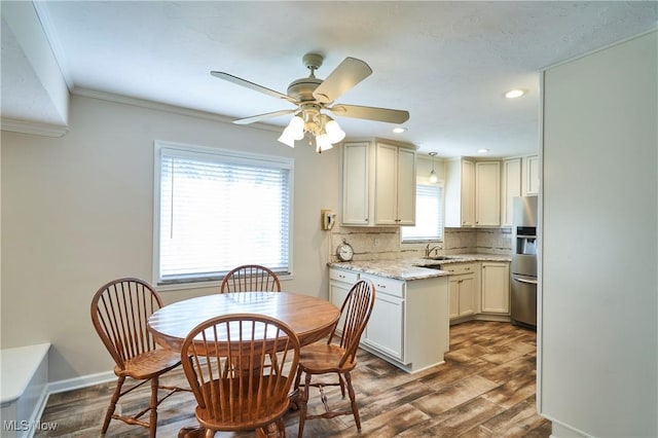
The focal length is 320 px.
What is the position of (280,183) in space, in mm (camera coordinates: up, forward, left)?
(399, 3574, 549)

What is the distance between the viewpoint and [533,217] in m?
4.12

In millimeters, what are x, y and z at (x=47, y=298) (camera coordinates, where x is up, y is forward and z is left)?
(-619, 2471, 2185)

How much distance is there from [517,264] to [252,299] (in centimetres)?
362

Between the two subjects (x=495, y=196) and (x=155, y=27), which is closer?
(x=155, y=27)

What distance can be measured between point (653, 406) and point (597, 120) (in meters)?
1.55

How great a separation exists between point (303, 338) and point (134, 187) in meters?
2.11

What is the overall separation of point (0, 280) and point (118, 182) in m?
1.05

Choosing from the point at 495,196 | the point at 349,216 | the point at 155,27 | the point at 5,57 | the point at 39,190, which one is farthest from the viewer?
the point at 495,196

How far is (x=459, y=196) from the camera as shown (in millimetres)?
4863

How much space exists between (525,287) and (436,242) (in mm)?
1332

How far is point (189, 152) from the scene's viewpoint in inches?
119

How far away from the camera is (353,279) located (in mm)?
3529

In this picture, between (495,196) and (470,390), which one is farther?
(495,196)

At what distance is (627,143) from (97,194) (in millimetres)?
3669

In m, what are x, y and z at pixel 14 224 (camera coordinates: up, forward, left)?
(-0.04, 2.37, 2.34)

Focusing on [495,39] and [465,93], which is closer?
[495,39]

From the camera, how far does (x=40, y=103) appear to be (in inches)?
78.8

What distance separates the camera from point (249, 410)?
4.88ft

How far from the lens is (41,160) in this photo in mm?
2447

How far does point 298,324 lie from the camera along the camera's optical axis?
184cm

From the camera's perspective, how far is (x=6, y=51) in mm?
1401

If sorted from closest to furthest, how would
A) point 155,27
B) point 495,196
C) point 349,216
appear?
1. point 155,27
2. point 349,216
3. point 495,196
